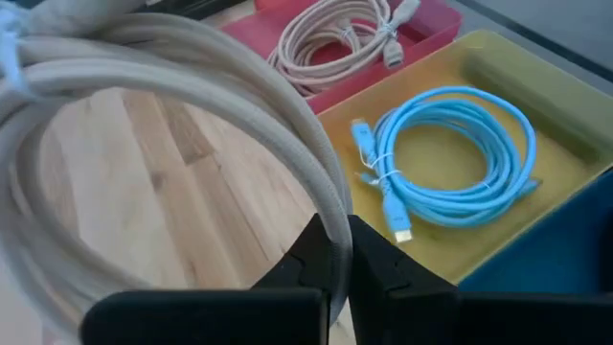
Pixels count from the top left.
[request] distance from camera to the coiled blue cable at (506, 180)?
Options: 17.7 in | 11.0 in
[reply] 11.0 in
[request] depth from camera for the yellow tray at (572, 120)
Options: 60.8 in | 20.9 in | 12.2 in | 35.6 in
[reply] 12.2 in
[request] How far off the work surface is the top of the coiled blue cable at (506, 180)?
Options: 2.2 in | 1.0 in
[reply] 2.2 in
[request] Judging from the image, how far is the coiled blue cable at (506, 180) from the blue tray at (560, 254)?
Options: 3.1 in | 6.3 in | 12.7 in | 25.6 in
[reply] 3.1 in
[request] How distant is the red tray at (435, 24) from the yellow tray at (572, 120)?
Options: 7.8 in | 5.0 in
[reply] 7.8 in
